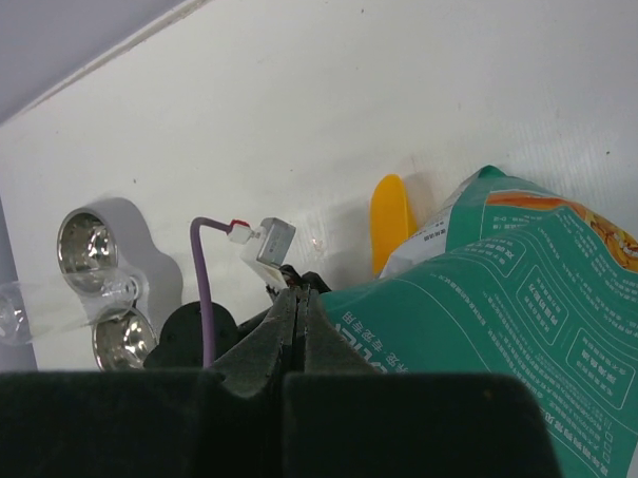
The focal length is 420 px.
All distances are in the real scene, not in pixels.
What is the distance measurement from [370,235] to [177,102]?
336mm

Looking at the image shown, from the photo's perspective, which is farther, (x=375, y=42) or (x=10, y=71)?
(x=10, y=71)

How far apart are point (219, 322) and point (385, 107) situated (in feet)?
0.969

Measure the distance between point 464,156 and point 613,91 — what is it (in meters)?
0.138

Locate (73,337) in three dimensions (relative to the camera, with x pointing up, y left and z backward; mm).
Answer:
(-173, 433, -721)

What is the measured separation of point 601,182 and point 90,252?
0.673 meters

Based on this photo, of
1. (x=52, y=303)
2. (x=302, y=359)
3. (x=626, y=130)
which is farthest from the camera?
(x=52, y=303)

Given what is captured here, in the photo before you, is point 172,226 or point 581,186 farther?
point 172,226

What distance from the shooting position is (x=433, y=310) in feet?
0.558

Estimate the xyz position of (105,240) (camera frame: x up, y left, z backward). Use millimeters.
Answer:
(-2, 324, -626)

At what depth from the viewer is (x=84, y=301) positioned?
1.593 ft

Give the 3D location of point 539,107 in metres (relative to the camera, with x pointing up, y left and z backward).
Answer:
(0.127, -0.212, -0.396)

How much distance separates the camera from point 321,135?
1.620 feet

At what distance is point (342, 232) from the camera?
492 mm

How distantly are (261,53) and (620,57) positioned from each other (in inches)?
15.00

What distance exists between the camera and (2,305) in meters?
0.427

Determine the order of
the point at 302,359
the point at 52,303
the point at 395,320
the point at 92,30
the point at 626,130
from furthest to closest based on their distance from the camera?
the point at 92,30, the point at 52,303, the point at 626,130, the point at 395,320, the point at 302,359

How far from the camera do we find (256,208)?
539 millimetres

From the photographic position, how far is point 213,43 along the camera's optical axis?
54.7 centimetres

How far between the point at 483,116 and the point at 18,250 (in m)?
0.824

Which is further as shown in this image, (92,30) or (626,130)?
(92,30)

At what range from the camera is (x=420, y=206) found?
0.451 m

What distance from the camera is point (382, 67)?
0.457 meters
